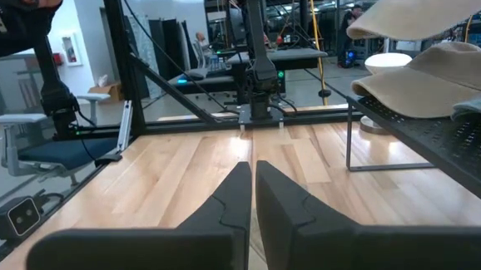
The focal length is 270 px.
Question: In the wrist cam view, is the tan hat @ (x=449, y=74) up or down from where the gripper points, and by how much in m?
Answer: Up 0.003 meters

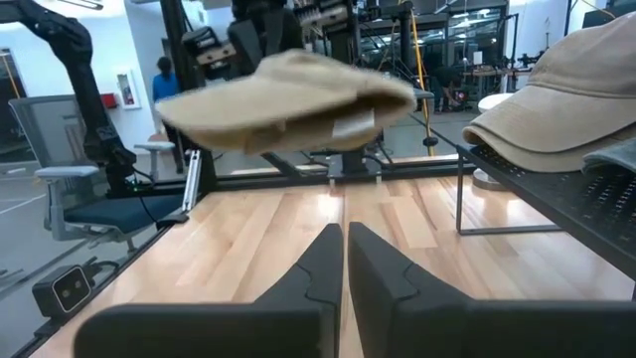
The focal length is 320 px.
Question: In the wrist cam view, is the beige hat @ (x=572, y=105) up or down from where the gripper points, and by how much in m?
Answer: Up 0.015 meters

